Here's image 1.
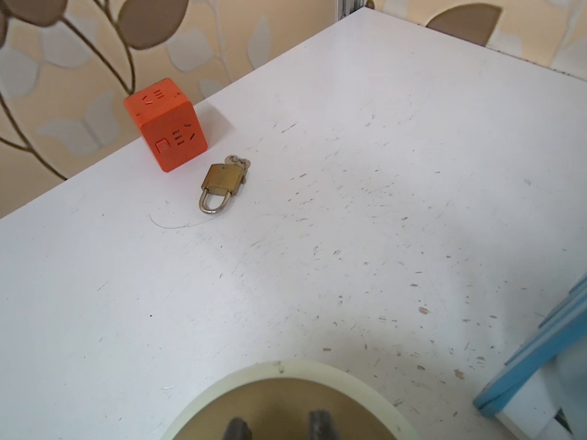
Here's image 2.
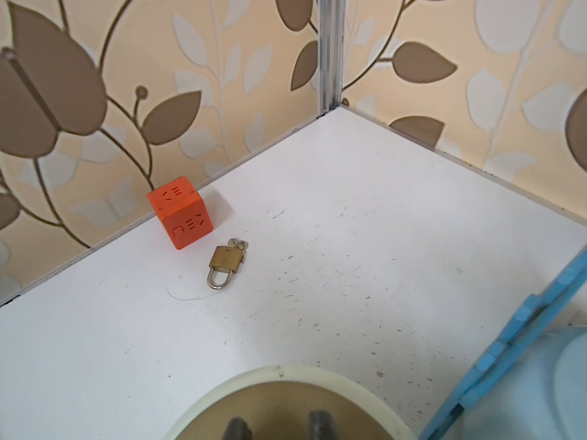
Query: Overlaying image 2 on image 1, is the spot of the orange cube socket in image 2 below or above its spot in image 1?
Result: Below
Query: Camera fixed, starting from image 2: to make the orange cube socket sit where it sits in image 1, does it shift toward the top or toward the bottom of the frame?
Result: Toward the top
